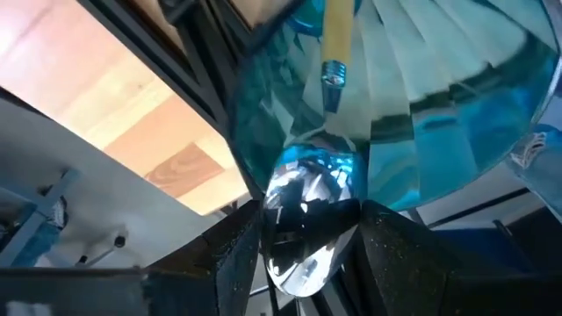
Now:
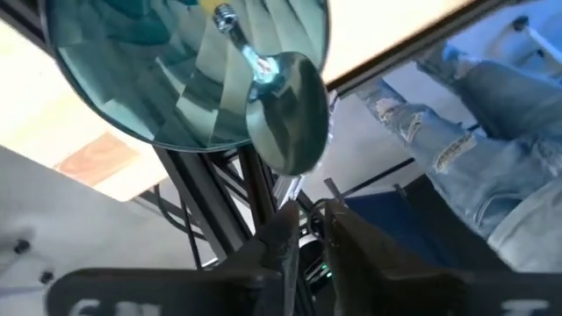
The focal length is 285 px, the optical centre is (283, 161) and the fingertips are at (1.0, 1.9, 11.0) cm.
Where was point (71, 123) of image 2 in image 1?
[161, 133]
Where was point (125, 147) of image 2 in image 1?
[208, 159]
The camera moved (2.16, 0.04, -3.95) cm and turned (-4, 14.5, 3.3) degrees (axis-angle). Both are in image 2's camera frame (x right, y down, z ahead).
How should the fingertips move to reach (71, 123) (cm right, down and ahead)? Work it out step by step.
Match in image 1: (161, 133)
Lens distortion: small, but the parallax is too slight for a reliable depth
Depth ≈ 26.4 cm
Right of the camera ≈ -19.9 cm
Down from the camera ≈ -3.5 cm
Offset = (right, down, depth) − fingertips = (-19.9, -3.5, 26.4) − (1.0, 1.9, 11.0) = (-20.9, -5.4, 15.4) cm
Would the fingertips close on that exact spot? no
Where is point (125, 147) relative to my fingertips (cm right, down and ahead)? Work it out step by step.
Match in image 1: (208, 159)
Lens distortion: small
With the camera's turn undone = (208, 159) rotated by (4, -14.5, -3.3) degrees = (123, 145)
Disparity in x = 123 − 125 = -2 px, too small to triangulate
Depth ≈ 30.1 cm
Right of the camera ≈ -16.9 cm
Down from the camera ≈ -1.5 cm
Offset = (right, down, depth) − fingertips = (-16.9, -1.5, 30.1) − (1.0, 1.9, 11.0) = (-17.9, -3.4, 19.1) cm
Would the fingertips close on that exact spot? no
